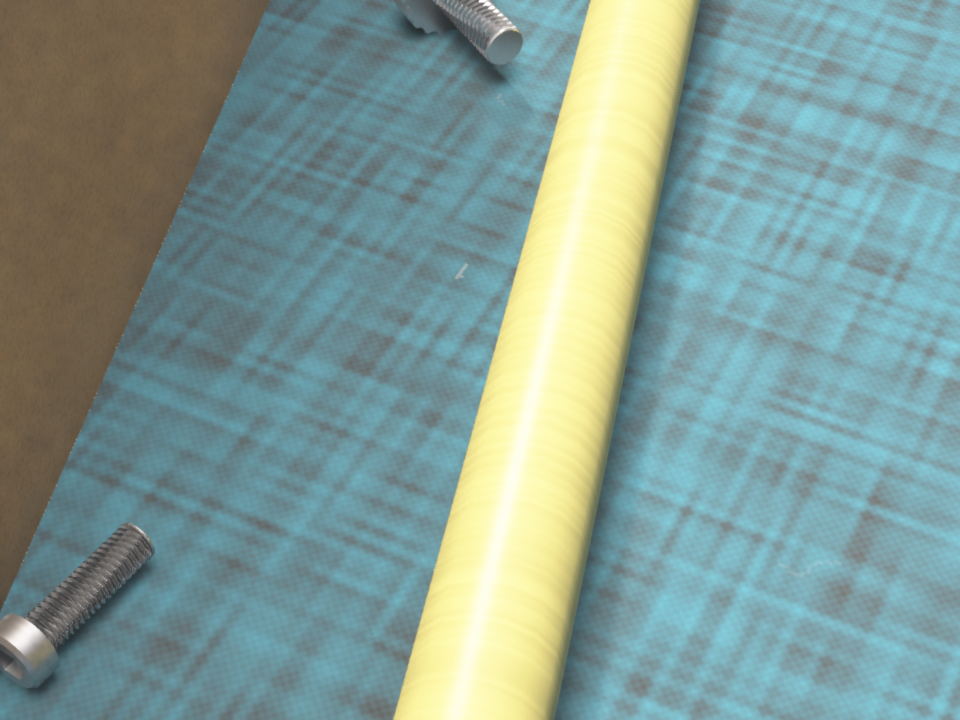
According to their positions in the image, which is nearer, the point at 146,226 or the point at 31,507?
the point at 31,507

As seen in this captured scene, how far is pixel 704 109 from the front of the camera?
0.415 meters

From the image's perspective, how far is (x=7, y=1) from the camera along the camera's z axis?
286 millimetres

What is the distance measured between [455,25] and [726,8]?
0.229ft

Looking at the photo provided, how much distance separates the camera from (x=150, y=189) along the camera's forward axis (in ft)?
1.214

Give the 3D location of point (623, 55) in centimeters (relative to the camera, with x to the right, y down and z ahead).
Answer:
(3.1, -6.5, 38.7)

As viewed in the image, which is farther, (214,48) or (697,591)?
(214,48)

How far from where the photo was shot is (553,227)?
0.351m

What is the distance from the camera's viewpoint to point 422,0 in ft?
1.394

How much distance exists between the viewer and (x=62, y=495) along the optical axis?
33.5 cm

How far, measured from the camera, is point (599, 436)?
1.050 feet

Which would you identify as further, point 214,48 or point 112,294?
point 214,48

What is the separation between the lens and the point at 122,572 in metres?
0.314

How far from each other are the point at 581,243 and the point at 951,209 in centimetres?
9.5

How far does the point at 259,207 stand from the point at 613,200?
0.082 meters

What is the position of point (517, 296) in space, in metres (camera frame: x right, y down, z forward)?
(0.007, -0.012, 0.342)

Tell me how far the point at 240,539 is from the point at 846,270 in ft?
0.458

